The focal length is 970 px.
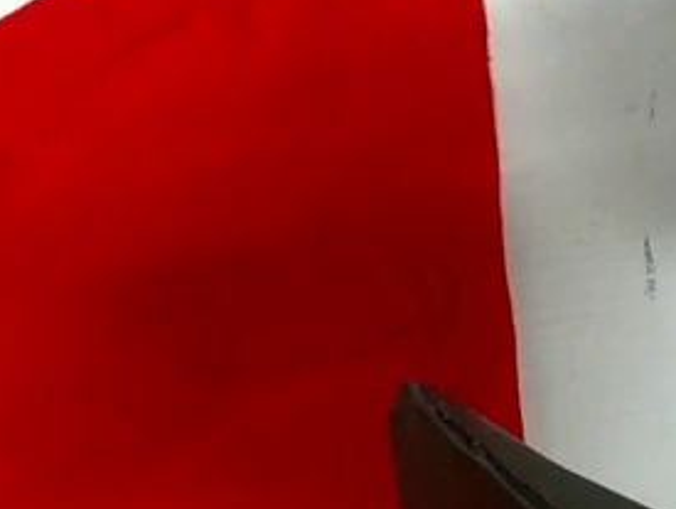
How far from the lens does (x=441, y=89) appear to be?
0.762ft

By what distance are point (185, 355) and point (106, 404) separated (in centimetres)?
2.5

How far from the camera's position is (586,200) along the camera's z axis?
9.48 inches

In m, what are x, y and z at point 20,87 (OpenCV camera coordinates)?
(-0.076, -0.041, 0.226)

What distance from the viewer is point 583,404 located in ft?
0.831

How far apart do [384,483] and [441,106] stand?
9.7 cm

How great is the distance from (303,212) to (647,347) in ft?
0.298

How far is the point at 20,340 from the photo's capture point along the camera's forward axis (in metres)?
0.241

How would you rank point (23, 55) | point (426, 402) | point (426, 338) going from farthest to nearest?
point (426, 338) → point (23, 55) → point (426, 402)

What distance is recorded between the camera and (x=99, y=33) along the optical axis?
8.83 inches

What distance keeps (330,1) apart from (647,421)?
0.429 ft

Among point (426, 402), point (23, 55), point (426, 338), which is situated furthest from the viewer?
point (426, 338)

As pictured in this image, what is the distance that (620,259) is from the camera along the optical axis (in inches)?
9.64

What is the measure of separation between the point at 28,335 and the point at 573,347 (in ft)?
0.451

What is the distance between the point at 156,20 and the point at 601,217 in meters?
0.115

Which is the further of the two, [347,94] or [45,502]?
[45,502]

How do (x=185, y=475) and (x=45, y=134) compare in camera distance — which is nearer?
(x=45, y=134)

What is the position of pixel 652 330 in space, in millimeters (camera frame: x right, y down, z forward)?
(75, 19, 249)

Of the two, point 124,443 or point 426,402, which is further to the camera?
point 124,443

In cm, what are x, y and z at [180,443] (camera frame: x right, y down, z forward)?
(-4.1, 5.0, 25.0)

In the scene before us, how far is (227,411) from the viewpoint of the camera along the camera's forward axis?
0.815ft

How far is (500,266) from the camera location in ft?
0.800

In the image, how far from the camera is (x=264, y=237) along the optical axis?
0.238 m
